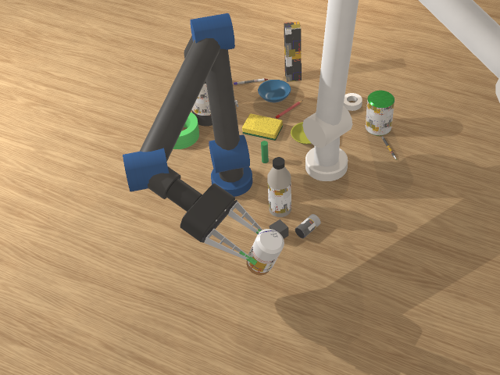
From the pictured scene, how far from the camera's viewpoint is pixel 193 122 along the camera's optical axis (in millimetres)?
2141

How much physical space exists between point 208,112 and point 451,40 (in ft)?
2.801

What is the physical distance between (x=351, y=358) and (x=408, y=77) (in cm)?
100.4

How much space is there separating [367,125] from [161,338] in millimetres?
854

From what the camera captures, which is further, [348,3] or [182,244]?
[182,244]

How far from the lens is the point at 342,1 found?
161.0 cm

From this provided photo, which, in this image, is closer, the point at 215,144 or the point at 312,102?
the point at 215,144

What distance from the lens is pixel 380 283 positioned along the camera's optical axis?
1778 mm

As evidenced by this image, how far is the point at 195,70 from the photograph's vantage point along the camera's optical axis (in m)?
1.726

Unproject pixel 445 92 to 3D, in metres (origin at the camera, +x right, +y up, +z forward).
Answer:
(0.583, 0.283, 2.249)

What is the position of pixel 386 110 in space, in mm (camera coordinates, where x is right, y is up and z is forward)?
(372, 210, 2063)

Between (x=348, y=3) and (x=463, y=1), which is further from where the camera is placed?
(x=348, y=3)

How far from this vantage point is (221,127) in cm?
188.4

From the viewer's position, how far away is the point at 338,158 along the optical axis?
2013 mm

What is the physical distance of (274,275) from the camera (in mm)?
1810

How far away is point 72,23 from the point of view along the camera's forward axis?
8.554 feet

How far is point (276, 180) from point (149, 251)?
36.4 cm
